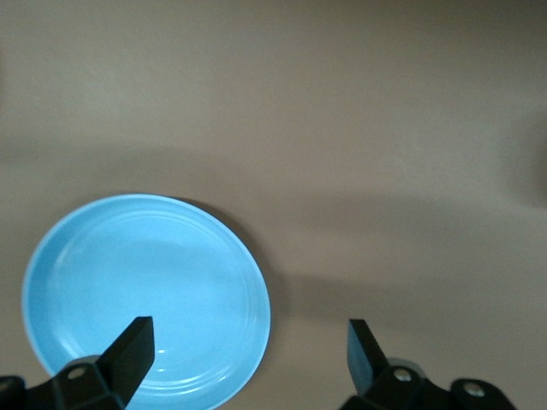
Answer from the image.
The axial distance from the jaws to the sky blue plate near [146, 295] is 0.115 m.
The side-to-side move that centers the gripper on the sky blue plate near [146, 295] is 0.098 m to the left.
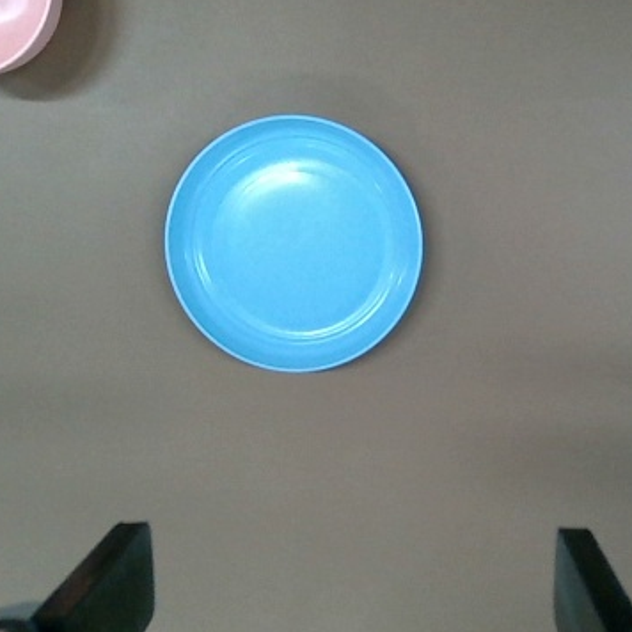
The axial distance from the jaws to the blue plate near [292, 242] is 0.391 m.
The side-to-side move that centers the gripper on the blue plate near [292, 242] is 0.075 m to the left.
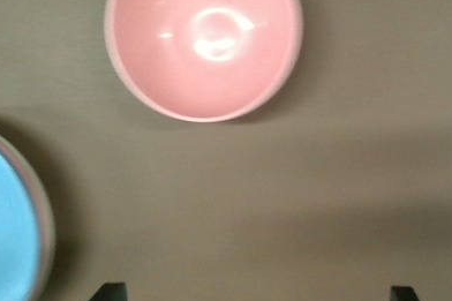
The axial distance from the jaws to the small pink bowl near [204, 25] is 0.209 m.
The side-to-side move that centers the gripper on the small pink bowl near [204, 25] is 0.057 m to the left.
